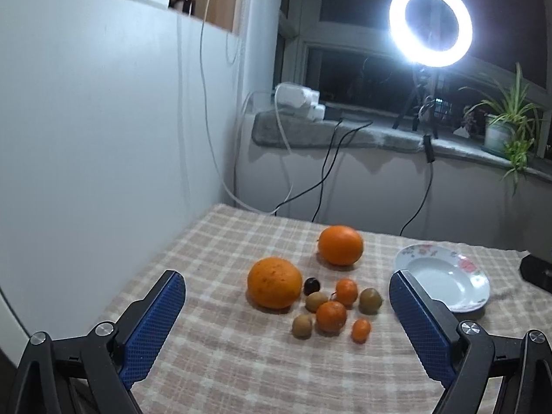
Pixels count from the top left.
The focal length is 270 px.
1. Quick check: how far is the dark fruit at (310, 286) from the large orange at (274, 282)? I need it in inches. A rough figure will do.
3 inches
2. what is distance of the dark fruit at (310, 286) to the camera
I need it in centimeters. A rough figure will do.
36 centimeters
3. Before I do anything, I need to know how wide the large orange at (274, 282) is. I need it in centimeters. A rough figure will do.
7 centimeters
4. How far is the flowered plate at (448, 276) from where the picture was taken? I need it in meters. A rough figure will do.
0.39 meters
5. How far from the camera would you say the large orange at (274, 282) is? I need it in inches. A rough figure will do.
12 inches
